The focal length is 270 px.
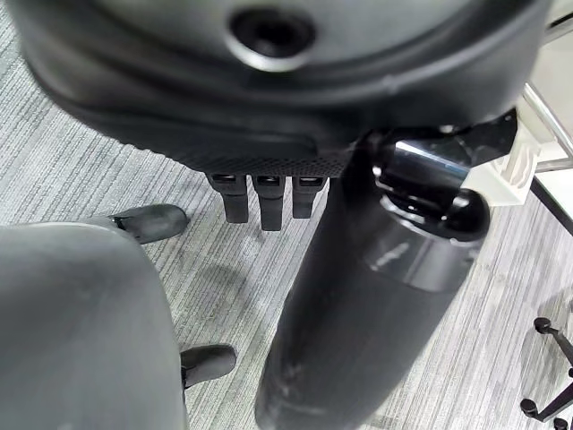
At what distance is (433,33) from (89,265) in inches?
6.23

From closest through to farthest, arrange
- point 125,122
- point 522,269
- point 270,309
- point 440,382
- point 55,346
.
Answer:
point 125,122 → point 55,346 → point 270,309 → point 440,382 → point 522,269

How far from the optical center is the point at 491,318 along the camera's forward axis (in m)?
0.825

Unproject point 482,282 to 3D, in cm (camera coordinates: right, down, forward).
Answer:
(53.5, 16.7, 79.6)

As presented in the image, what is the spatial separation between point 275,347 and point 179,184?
47.5 cm

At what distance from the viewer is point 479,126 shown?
6.1cm

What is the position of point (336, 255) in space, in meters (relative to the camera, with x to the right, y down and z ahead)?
(0.009, 0.008, 0.069)

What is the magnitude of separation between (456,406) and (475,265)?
402mm

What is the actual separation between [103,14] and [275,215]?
119 millimetres

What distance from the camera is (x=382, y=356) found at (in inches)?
2.87

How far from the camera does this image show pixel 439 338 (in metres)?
0.735

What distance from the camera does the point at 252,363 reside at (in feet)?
1.849

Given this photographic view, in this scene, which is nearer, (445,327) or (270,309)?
(270,309)

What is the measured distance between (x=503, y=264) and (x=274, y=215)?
3.092 ft

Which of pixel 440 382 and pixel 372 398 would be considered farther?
pixel 440 382

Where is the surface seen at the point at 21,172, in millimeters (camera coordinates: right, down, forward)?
(-438, -84, 423)

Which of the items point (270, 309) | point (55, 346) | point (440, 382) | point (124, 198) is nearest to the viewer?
point (55, 346)

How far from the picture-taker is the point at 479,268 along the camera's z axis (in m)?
0.796

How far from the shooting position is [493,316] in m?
0.826

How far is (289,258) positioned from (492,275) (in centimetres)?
64.9

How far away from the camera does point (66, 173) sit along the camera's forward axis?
17.55 inches

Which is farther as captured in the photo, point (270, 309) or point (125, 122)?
point (270, 309)

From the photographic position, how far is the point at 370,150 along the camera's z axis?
0.063m
